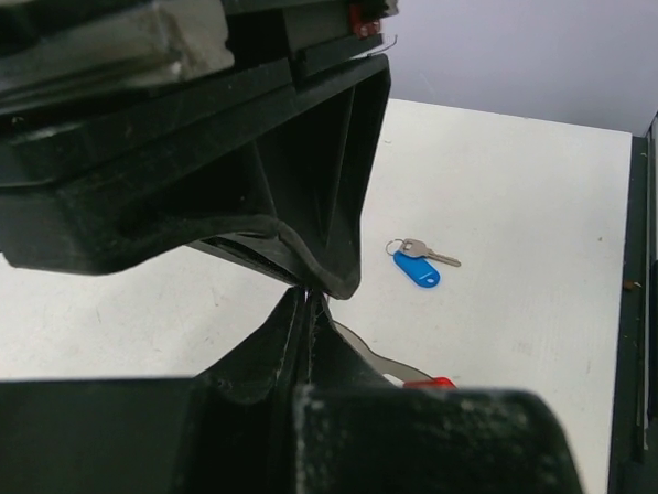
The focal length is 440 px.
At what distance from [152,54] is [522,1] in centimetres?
57.9

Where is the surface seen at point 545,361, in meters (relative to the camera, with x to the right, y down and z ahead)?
(0.150, 0.079, 0.302)

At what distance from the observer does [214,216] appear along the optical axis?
7.2cm

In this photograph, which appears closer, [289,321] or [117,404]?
[117,404]

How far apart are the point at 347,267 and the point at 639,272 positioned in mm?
326

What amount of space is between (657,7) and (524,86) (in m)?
0.14

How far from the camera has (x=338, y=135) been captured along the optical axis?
0.364 ft

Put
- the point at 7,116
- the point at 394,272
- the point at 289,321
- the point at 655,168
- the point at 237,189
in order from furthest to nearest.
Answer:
the point at 655,168 → the point at 394,272 → the point at 289,321 → the point at 237,189 → the point at 7,116

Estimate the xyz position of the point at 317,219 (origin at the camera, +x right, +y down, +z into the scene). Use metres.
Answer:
(-0.003, -0.008, 0.121)

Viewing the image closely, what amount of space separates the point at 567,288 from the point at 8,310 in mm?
477

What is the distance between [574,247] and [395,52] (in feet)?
1.24

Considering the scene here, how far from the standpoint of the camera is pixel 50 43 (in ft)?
0.15

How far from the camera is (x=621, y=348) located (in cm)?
30.7

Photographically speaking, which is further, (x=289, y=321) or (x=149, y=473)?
(x=289, y=321)

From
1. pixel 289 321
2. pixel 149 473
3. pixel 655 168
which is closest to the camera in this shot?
pixel 149 473

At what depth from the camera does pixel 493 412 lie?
32mm

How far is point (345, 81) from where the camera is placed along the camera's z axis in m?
0.10

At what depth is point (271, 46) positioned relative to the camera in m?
0.08

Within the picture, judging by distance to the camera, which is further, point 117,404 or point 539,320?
point 539,320

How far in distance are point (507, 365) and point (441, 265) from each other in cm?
10.1

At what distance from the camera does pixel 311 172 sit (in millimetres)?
116

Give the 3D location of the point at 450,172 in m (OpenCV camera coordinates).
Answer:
(0.129, -0.079, 0.465)

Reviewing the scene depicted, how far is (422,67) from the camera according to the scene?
0.60m
